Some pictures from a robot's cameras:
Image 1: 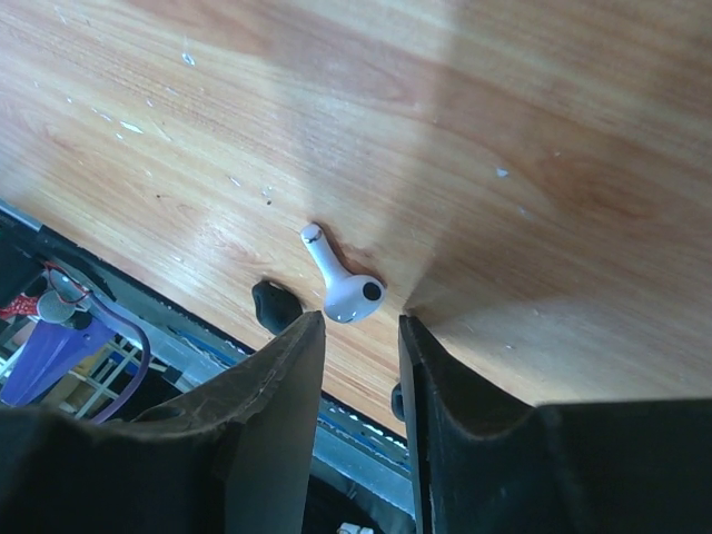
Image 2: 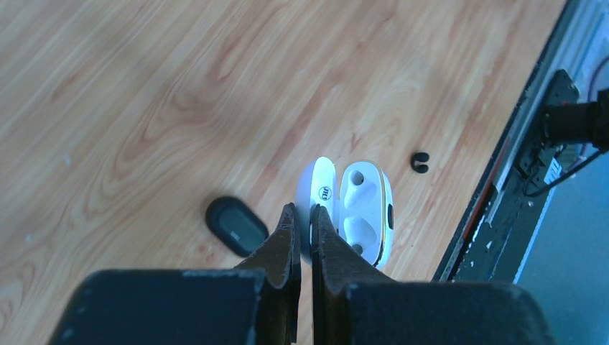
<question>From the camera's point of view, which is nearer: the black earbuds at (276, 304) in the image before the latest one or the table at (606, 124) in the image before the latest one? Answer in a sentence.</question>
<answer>Of the two, the black earbuds at (276, 304) in the image before the latest one and the table at (606, 124) in the image before the latest one, the one nearest the camera is the table.</answer>
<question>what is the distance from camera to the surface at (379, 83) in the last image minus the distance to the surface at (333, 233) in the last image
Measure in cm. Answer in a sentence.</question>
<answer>Along the optical axis, the surface at (379, 83) in the last image lies beyond the surface at (333, 233) in the last image by 26 centimeters.</answer>
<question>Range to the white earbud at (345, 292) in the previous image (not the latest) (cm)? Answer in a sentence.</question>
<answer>From where the picture was taken, the white earbud at (345, 292) in the previous image (not the latest) is about 14 centimeters away.</answer>
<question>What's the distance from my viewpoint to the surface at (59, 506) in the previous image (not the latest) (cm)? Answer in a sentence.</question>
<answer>Measured from the camera, the surface at (59, 506) in the previous image (not the latest) is 4 centimeters away.</answer>
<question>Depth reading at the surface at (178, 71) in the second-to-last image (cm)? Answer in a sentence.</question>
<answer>The surface at (178, 71) in the second-to-last image appears at a camera distance of 11 centimeters.</answer>
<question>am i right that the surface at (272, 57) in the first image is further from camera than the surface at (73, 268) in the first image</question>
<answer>no</answer>
